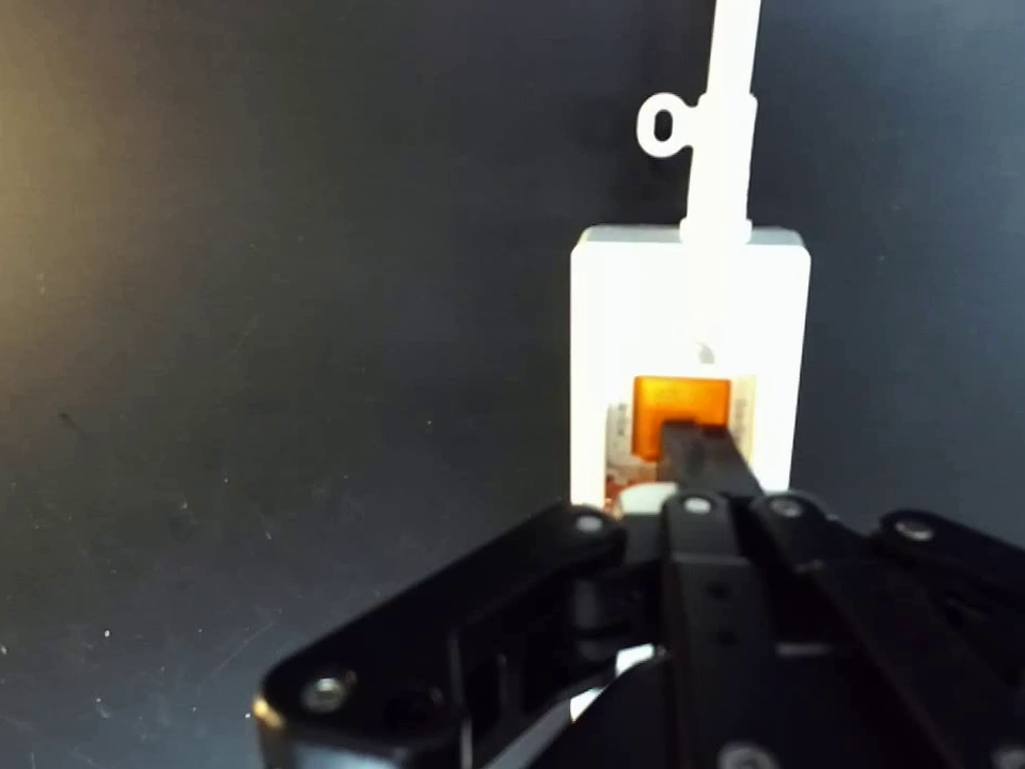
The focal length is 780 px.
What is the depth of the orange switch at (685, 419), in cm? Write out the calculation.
Actual span ≈ 2.2 cm
Edges: (632, 418), (730, 421)
Apparent span = √((730 - 632)² + (421 - 418)²) = 98 px
Depth = focal length × actual span / apparent span = 780 × 2.2 / 98 = 17.5 cm
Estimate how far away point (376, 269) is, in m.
0.21
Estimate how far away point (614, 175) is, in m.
0.20
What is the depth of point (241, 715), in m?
0.08
